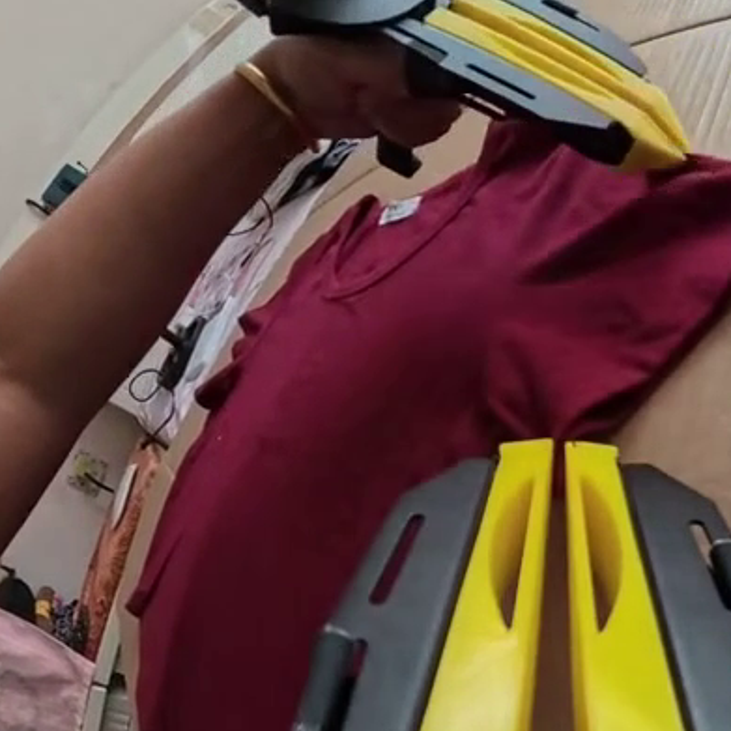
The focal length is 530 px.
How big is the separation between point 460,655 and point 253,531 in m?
0.395

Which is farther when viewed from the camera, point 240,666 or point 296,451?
point 296,451

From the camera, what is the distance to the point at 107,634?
116.9 centimetres

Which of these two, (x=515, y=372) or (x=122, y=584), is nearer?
(x=515, y=372)

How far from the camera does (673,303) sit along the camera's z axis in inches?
8.24

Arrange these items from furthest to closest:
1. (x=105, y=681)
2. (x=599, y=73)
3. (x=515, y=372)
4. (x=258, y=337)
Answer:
(x=105, y=681), (x=258, y=337), (x=515, y=372), (x=599, y=73)

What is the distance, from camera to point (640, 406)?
7.93 inches

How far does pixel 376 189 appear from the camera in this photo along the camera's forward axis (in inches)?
30.12

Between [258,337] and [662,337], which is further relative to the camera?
[258,337]

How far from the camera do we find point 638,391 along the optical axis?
20.3 cm

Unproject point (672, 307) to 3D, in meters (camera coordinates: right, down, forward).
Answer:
(0.135, -0.030, 0.209)

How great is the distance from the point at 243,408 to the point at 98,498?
133.7cm

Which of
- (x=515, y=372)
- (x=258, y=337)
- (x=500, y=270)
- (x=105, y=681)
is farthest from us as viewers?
(x=105, y=681)

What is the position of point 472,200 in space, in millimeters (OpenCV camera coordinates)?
(84, -140, 436)

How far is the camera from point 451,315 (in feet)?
1.158

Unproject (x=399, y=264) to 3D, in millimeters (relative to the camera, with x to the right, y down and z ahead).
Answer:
(28, -90, 478)

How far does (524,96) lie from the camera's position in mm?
171

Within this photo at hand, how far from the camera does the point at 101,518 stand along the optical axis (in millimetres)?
1659

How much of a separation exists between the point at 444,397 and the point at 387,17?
20.0 cm

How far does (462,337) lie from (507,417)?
92 mm

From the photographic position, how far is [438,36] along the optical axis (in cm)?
18.3

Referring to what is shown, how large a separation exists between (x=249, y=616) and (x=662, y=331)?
1.126 ft

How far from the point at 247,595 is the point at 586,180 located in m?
0.383
